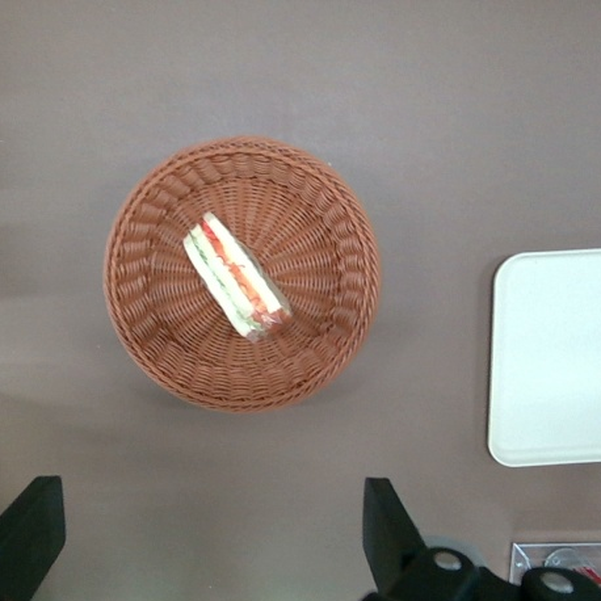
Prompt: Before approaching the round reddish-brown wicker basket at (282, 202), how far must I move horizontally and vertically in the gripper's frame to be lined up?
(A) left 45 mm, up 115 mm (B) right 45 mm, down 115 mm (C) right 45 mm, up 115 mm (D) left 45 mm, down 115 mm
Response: C

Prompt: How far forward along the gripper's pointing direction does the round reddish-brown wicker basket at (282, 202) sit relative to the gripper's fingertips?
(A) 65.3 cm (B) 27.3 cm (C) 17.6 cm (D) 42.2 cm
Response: D

